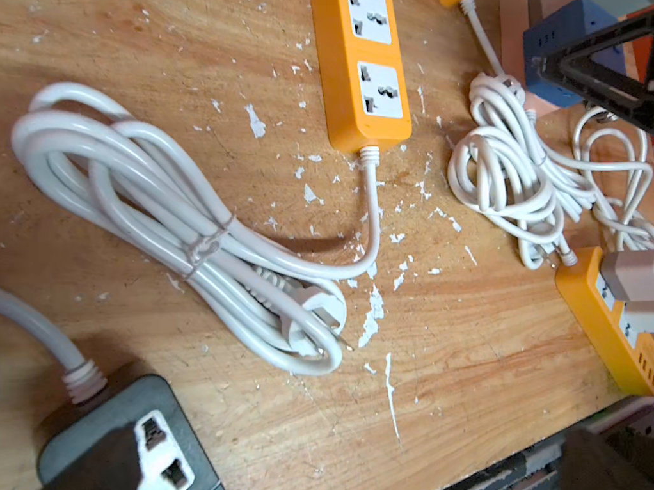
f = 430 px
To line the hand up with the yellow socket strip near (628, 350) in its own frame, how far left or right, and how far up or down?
26.6cm right and 20.8cm down
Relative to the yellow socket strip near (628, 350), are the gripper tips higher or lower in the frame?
lower
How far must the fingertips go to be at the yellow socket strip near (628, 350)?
41.3cm
